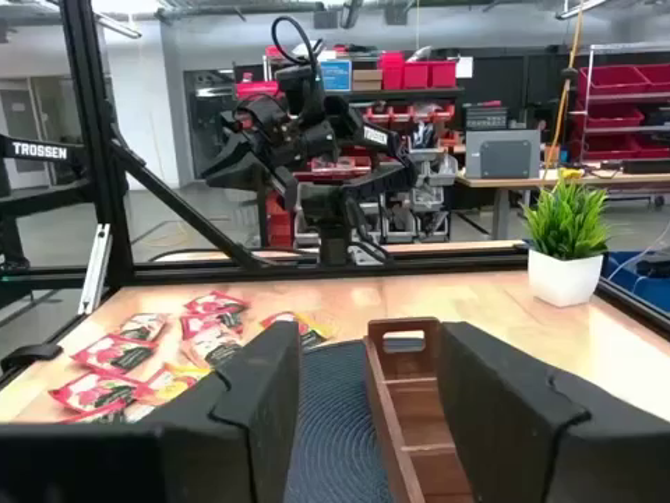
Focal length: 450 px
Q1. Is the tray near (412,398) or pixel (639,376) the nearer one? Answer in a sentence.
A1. Weighing the tray near (412,398) against pixel (639,376) for camera distance, the nearer is the tray near (412,398).

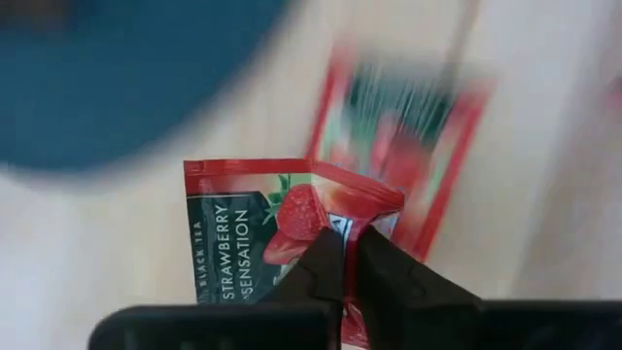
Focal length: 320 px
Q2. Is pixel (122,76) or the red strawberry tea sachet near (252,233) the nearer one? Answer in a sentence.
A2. Weighing pixel (122,76) against the red strawberry tea sachet near (252,233) for camera distance, the nearer is the red strawberry tea sachet near (252,233).

